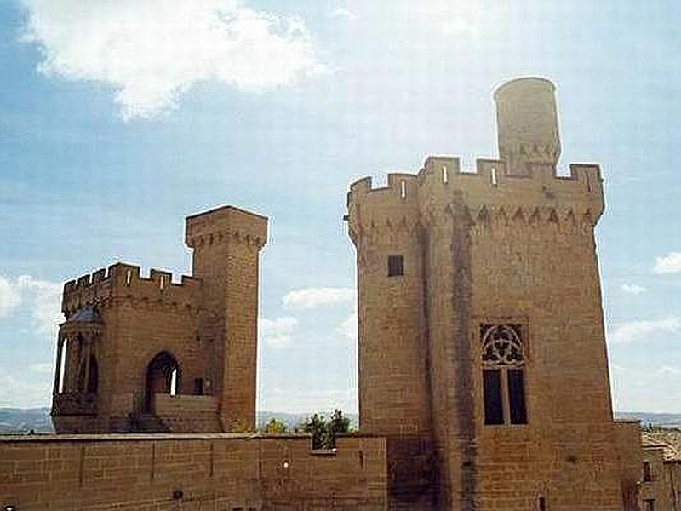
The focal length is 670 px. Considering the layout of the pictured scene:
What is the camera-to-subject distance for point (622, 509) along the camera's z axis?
54.0 feet

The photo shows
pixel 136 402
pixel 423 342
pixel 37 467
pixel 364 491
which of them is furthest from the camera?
pixel 136 402

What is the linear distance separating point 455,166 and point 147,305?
1581 cm

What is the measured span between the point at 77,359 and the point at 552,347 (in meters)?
19.5

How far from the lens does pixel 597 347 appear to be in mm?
17312

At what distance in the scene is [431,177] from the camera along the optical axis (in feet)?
58.6

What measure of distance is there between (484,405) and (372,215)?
6.06m

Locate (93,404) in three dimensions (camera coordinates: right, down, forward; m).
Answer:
(-10.04, 6.03, 27.30)

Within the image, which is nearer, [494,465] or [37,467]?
[37,467]

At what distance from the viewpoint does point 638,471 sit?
58.4 ft

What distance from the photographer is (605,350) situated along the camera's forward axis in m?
17.4

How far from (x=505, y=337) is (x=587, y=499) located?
14.1ft

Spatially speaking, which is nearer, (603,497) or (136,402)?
(603,497)

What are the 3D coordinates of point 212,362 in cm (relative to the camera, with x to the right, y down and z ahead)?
(-555, 463, 2911)

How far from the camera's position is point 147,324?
28031 millimetres

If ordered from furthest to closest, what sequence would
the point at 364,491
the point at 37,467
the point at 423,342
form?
1. the point at 423,342
2. the point at 364,491
3. the point at 37,467

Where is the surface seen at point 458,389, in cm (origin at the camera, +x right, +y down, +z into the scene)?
(285, 325, 1628)

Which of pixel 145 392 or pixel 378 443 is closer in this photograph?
pixel 378 443

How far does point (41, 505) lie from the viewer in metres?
10.7

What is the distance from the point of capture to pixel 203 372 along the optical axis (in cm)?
2900

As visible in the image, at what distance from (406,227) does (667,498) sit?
16586 millimetres

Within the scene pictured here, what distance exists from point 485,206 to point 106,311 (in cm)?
1722

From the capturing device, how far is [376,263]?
1883 centimetres
